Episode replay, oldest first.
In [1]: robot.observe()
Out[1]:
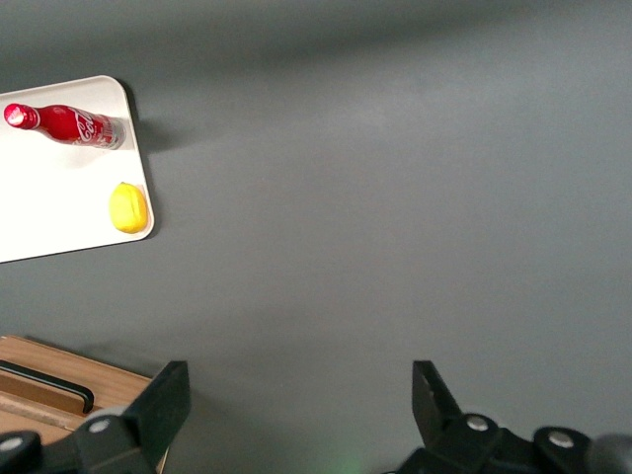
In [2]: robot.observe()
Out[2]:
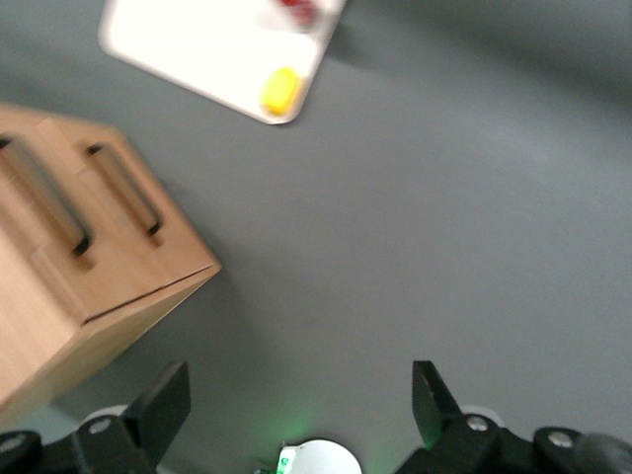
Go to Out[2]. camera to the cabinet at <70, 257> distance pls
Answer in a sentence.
In camera coordinates, the cabinet at <70, 257> has a depth of 44.3 cm.
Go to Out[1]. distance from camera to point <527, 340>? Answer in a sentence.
Along the camera's viewing axis, point <527, 340> is 65.5 cm out.
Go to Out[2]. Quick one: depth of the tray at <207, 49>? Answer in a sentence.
The photo places the tray at <207, 49> at a depth of 65.9 cm.
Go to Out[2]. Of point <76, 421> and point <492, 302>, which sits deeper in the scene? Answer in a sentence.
Ranking point <76, 421> and point <492, 302> by depth, the farther comes out as point <76, 421>.
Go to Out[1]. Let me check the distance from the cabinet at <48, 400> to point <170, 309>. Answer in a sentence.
The Euclidean distance from the cabinet at <48, 400> to point <170, 309> measures 21.2 cm.
